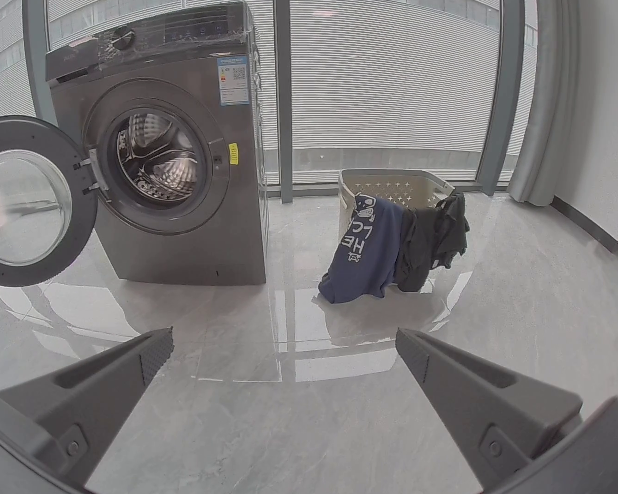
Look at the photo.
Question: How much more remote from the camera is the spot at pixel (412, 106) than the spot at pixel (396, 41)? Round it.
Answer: about 25 cm

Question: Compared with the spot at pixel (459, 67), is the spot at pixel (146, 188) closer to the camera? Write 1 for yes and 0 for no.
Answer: 1

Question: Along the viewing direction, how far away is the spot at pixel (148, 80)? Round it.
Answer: about 40 cm

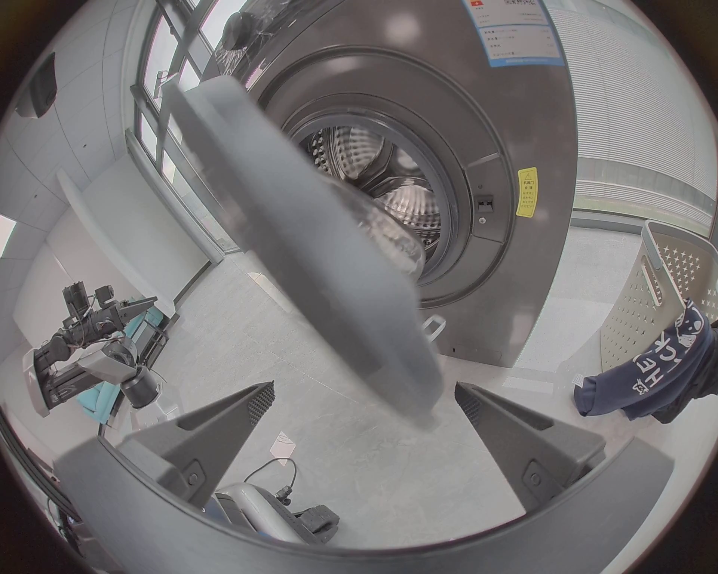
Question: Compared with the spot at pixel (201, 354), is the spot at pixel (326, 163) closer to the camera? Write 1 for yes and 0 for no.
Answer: 1

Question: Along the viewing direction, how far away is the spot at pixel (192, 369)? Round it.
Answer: about 108 cm

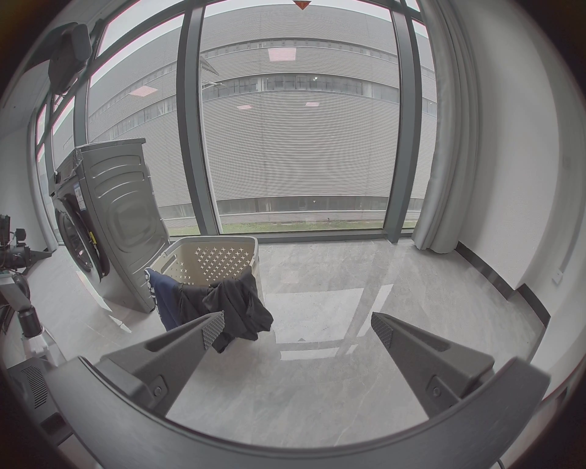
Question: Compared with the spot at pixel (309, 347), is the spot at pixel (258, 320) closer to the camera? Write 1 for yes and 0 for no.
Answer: 1

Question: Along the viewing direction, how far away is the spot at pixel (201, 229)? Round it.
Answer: about 107 cm

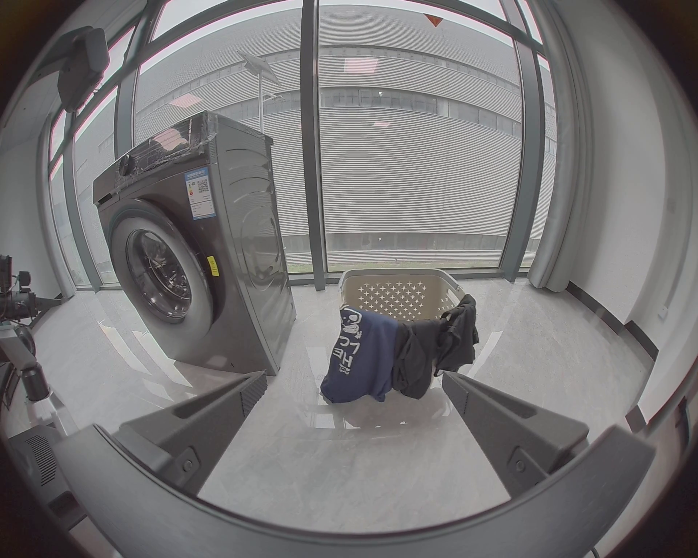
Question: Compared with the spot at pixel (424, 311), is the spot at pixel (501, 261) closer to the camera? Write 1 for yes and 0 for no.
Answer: 0

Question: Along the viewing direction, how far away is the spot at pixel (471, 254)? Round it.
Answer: about 130 cm

